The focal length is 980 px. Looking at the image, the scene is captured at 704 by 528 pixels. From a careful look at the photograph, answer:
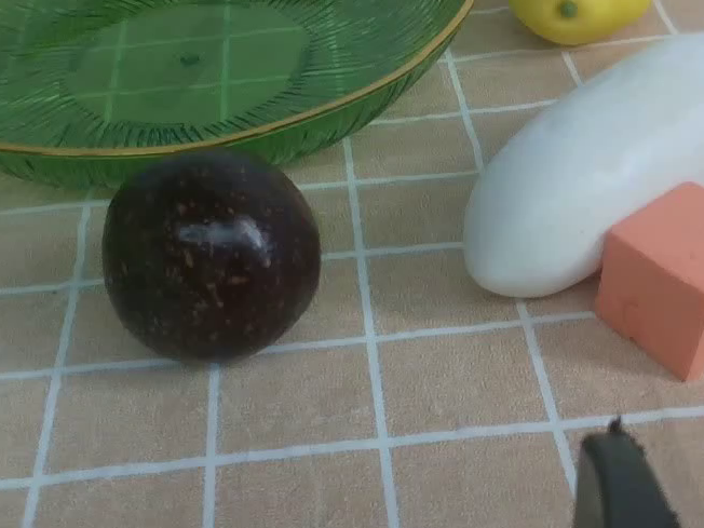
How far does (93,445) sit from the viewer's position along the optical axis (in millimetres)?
279

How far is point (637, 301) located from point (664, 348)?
0.61 inches

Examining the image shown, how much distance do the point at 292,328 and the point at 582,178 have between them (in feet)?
0.328

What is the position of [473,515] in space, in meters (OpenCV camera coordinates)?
(0.031, 0.065, 0.253)

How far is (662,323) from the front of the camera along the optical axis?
274mm

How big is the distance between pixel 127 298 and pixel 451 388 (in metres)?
0.096

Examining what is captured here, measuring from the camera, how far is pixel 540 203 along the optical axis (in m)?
0.275

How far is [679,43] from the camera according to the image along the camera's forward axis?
30.6cm

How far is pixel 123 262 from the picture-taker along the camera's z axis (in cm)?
26.5

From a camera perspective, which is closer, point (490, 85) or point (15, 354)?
point (15, 354)

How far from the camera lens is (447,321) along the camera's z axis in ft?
1.000

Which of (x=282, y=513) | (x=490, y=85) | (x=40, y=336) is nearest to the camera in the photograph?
(x=282, y=513)

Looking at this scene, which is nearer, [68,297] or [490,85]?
[68,297]

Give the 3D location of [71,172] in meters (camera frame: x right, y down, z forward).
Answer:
(-0.095, -0.031, 0.333)

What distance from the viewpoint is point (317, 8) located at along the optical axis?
1.474 ft

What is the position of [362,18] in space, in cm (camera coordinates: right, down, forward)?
(0.5, -10.8, 43.4)

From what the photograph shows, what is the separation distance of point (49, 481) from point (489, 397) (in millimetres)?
126

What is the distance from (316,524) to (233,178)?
9.4 cm

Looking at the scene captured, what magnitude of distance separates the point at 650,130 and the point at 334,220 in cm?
11.4

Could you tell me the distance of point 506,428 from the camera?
272 mm

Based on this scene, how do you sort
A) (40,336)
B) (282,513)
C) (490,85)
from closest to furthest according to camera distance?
(282,513) < (40,336) < (490,85)

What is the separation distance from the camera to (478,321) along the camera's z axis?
304 mm

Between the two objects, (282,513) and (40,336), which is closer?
(282,513)
